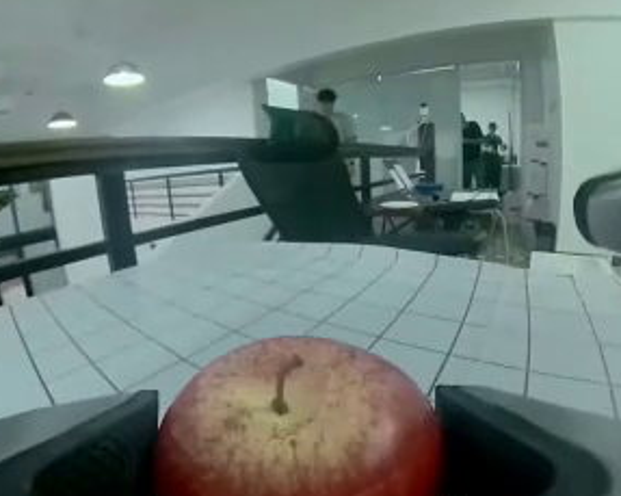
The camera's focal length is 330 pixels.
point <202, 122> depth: 4.367 meters
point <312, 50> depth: 3.269 meters
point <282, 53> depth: 3.435 meters
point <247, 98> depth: 3.909 meters
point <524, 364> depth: 0.243 meters
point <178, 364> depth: 0.277 meters
